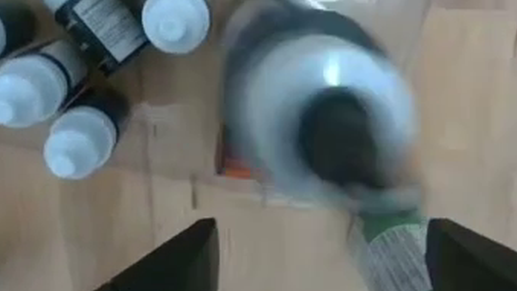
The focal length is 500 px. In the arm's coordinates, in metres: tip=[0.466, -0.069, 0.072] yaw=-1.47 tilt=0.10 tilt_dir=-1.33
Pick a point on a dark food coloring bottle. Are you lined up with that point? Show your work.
Dark food coloring bottle: pixel (93, 14)
Going straight down, the gripper lands at: (282, 127)
Offset right in the image ≈ -0.057 m
Offset up in the image ≈ 0.044 m
Image right, in the arm's axes = (cos(yaw), sin(yaw)) = (cos(-1.47), sin(-1.47)) = (0.101, -0.995)
Image up, in the arm's axes = (-sin(yaw), cos(yaw)) = (0.995, 0.101)
Move = offset right * image right + offset up * image up = -0.057 * (0.101, -0.995) + 0.044 * (0.995, 0.101) = (0.038, 0.061) m
Goal = tip + move = (0.466, -0.069) + (0.038, 0.061) = (0.504, -0.008) m
Distance to move = sqrt(0.038^2 + 0.061^2) = 0.072 m
Lined up (within 0.02 m)? 0.072 >= 0.02, so no
